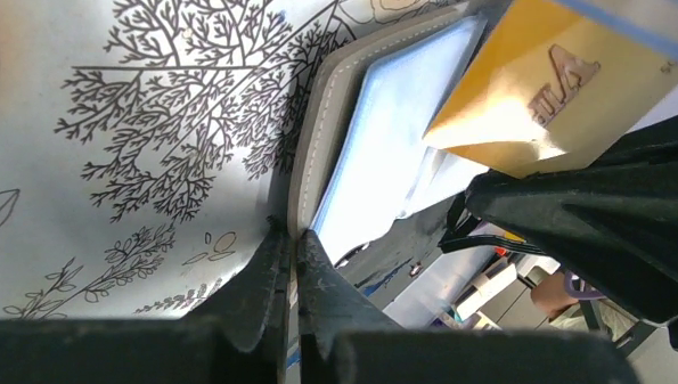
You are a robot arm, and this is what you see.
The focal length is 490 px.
<question>Need depth of the spot at (593,178) from the camera. Report lengths in centimetres. Digits only.</question>
<answer>17.2</answer>
<question>I want to know how far the spot at (593,178) is from the spot at (441,86). Report lengths in centimetres. Digits only.</question>
<answer>6.3</answer>
<question>Going by depth from the camera, is the spot at (87,75) the nearer one relative to the spot at (58,313)? Reply YES or NO.</question>
<answer>YES</answer>
<question>What depth would a depth sensor at the camera report for the spot at (236,294)? Report lengths in centimetres. Digits only.</question>
<answer>9.1</answer>
<question>Find the distance between the spot at (441,86) and the camera. Report lengths in centimetres. Digits only.</question>
<answer>15.4</answer>
